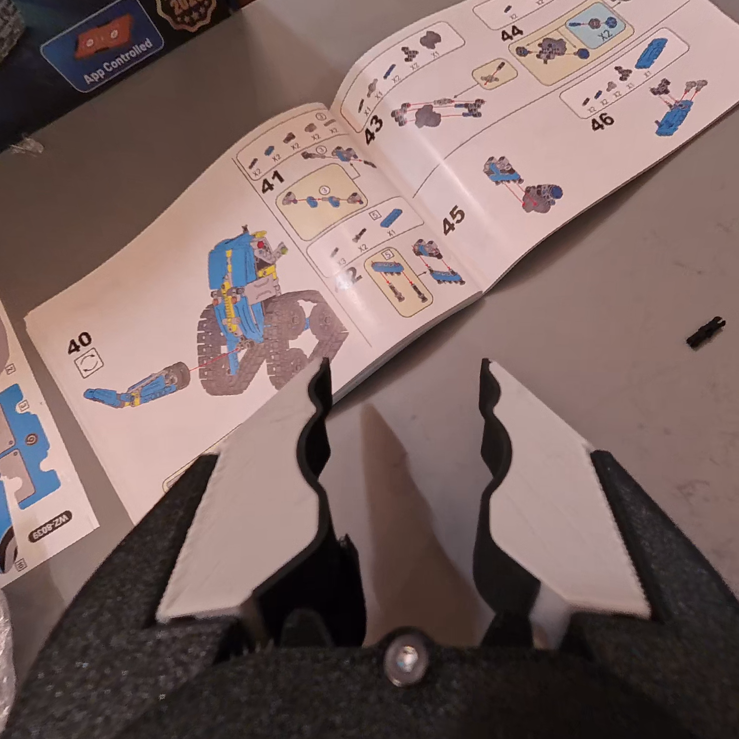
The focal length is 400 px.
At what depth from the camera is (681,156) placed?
7.16 inches

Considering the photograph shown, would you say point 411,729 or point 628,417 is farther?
point 628,417

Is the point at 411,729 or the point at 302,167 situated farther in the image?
the point at 302,167

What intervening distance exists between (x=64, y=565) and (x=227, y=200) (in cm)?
18.0

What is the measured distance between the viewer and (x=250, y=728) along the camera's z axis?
4.4cm

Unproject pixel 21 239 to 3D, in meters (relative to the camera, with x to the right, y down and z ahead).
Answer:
(-0.177, -0.064, 0.236)

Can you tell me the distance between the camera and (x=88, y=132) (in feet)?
0.81

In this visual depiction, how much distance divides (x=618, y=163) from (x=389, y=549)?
0.652 ft

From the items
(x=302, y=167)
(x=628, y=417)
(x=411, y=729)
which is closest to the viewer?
(x=411, y=729)

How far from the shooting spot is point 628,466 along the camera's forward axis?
15.3cm

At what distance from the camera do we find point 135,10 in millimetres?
227

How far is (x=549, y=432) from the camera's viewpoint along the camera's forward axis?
0.09 meters

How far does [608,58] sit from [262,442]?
9.54 inches

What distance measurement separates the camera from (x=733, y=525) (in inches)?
5.49

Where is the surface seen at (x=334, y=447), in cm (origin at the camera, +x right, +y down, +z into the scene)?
(-1.4, 3.6, 17.9)

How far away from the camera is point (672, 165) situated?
182 mm

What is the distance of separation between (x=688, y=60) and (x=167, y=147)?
0.26 m

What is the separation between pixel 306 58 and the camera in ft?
0.77

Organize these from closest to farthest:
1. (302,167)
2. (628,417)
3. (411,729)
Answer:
(411,729) → (628,417) → (302,167)

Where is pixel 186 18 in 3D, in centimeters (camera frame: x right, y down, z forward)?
(-9.3, -18.2, 24.0)

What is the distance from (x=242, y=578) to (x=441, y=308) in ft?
0.43

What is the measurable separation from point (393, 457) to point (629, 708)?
13.3 centimetres
